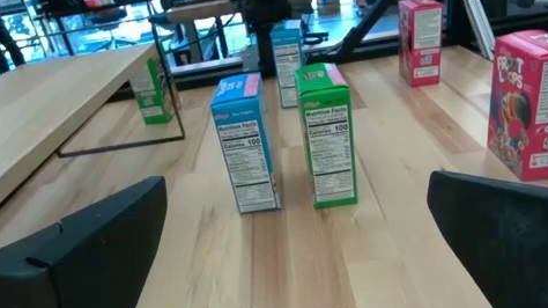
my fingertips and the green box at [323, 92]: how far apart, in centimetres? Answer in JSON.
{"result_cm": 22.6}
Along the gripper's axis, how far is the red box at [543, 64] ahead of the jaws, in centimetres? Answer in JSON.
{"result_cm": 21.4}
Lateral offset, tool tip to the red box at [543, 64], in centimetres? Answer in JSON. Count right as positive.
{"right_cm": 22.6}
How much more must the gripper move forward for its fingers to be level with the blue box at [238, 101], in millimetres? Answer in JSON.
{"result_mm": 229}
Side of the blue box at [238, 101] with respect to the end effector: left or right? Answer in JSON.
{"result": "left"}
